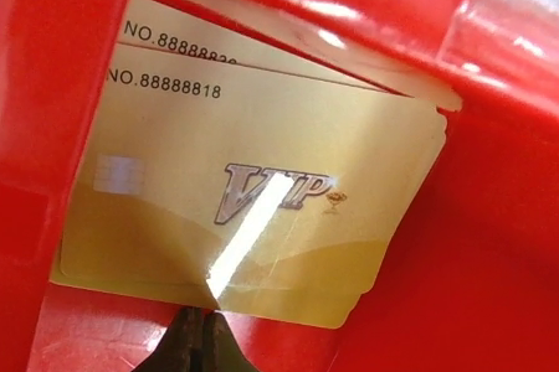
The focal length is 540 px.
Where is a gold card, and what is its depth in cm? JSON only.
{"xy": [219, 138], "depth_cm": 12.3}
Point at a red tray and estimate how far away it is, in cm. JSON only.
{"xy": [533, 324], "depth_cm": 11.1}
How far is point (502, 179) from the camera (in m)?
0.123
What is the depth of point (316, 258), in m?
0.145
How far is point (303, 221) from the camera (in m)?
0.139
